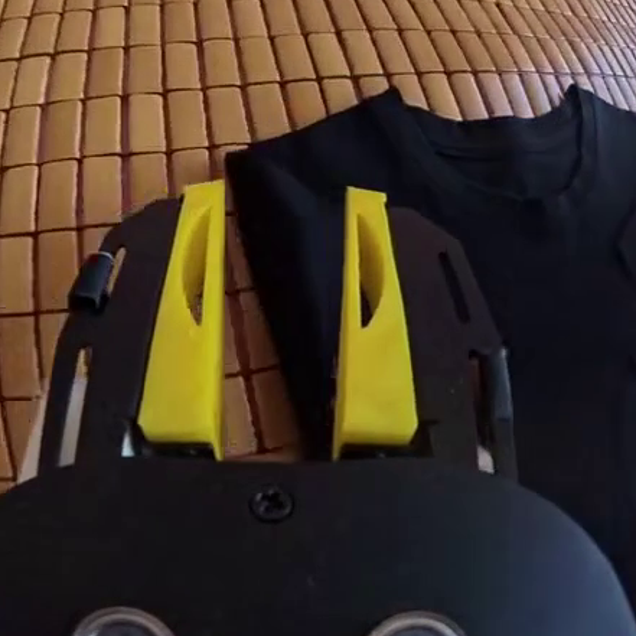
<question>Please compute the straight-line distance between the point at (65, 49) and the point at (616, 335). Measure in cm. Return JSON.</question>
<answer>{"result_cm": 41.1}</answer>
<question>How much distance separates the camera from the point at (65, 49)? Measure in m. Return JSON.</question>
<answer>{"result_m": 0.177}</answer>
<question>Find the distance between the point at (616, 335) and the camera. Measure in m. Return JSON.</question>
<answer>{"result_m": 0.248}</answer>
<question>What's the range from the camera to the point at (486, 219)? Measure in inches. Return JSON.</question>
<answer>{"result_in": 9.0}</answer>
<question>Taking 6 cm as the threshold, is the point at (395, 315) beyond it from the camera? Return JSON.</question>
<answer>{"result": true}</answer>
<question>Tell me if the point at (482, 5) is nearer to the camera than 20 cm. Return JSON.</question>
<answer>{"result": false}</answer>
